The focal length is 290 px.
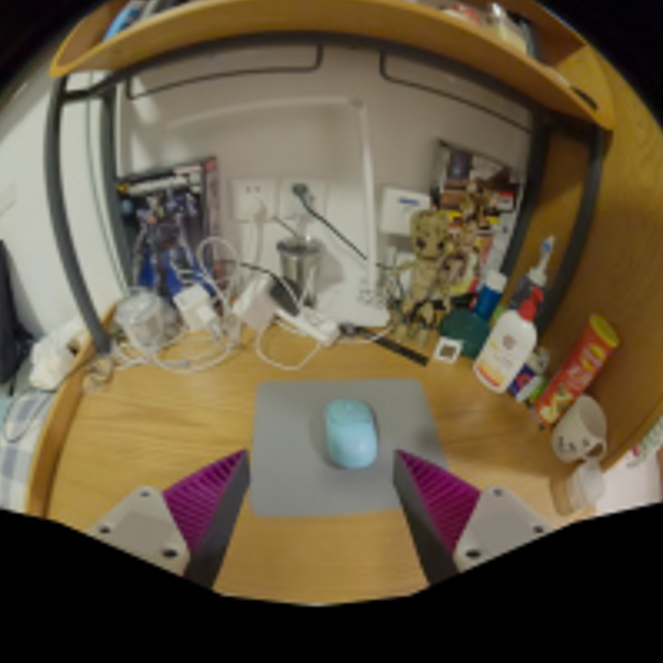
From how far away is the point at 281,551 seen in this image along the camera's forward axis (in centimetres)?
25.6

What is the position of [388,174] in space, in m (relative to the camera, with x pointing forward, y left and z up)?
(0.497, -0.112, 0.302)

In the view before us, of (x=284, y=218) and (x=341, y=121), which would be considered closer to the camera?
(x=341, y=121)

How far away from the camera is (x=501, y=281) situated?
1.719 feet

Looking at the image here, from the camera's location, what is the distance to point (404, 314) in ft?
1.74

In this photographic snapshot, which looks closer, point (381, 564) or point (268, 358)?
point (381, 564)

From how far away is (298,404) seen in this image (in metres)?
0.41

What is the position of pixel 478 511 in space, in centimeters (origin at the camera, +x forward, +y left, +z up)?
(8.3, -5.6, -6.6)

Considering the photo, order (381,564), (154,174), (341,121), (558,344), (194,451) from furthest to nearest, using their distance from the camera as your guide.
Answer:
(558,344)
(341,121)
(154,174)
(194,451)
(381,564)

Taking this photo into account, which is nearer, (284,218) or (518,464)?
(518,464)

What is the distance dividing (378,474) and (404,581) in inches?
6.01

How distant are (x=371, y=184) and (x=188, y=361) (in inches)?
16.84

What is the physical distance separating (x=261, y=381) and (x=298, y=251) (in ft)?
0.79

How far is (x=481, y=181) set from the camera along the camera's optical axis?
435mm

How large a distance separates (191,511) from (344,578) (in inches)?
10.40

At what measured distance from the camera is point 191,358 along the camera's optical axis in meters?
0.47

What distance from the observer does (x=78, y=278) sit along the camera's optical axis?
0.34 m

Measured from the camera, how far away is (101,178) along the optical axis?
15.45 inches

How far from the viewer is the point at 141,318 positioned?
425 millimetres

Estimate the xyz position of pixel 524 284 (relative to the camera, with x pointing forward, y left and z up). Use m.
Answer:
(0.478, -0.384, 0.095)

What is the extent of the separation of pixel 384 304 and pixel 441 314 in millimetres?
149

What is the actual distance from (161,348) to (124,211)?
27.6 centimetres

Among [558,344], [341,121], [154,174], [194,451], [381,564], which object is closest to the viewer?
[381,564]
